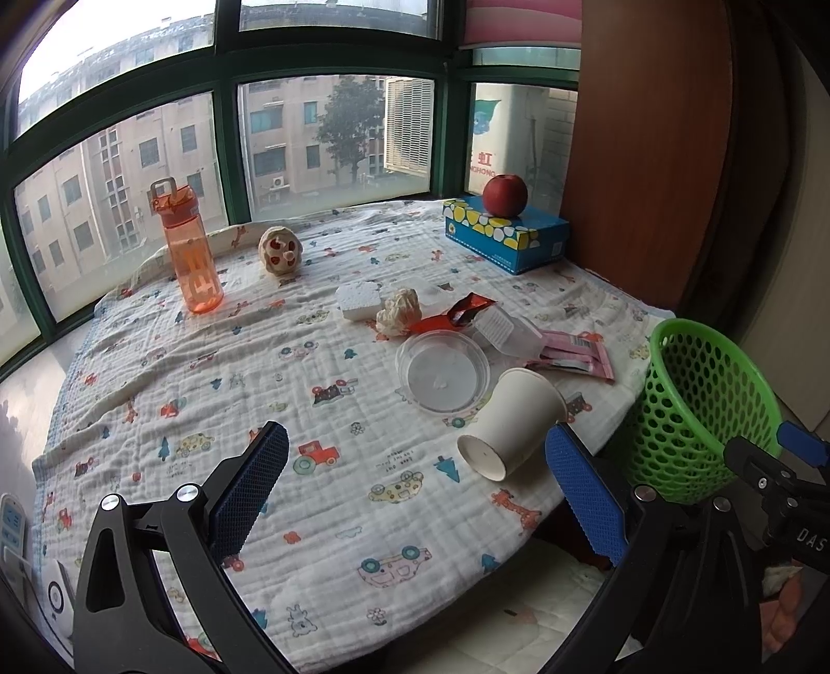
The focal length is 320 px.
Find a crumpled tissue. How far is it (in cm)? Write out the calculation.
Location: (398, 310)
Endpoints: (375, 319), (420, 308)
Span in pixels = √((420 − 375)² + (319 − 308)²) = 46 px
Actual span ≈ 5.8 cm
Distance from the camera = focal length × actual span ÷ span in pixels = 320 × 5.8 ÷ 46 = 40.3 cm
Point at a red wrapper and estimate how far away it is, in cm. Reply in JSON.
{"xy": [457, 317], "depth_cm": 36.1}
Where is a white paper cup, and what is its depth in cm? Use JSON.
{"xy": [511, 423], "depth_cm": 23.9}
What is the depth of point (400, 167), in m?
0.852
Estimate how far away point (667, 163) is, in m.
0.348
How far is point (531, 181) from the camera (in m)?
1.103
